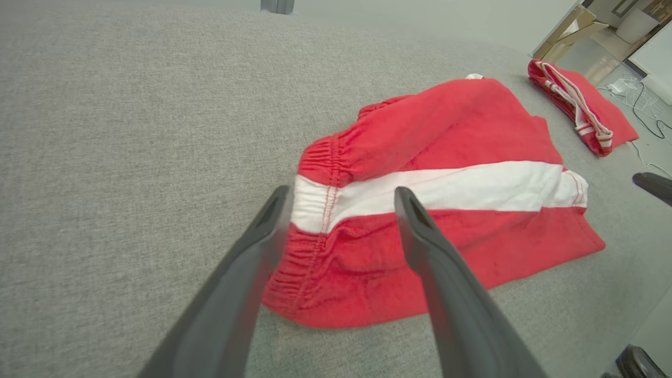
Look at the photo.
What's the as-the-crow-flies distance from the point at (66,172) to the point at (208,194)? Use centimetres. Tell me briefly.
distance from the point at (66,172) to the point at (208,194) is roughly 7.8 centimeters
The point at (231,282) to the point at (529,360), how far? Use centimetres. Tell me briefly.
Straight-line distance, the point at (231,282) to the point at (529,360): 6.8 centimeters.
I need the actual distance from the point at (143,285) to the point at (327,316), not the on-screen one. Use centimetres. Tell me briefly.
Measured point to point, the point at (143,285) and the point at (327,316) are 9.2 centimeters apart.
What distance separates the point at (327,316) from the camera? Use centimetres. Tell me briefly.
The point at (327,316) sits 12.9 centimeters from the camera.
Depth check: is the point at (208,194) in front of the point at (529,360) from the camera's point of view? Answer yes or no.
No
